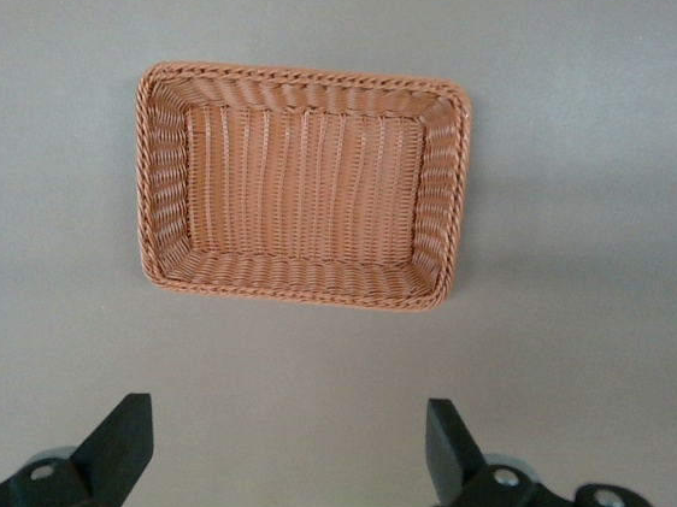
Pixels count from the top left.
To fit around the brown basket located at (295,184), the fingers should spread twenty-four centimetres.
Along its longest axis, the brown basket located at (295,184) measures thirty-four centimetres.
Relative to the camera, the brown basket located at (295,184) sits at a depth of fifty-five centimetres.
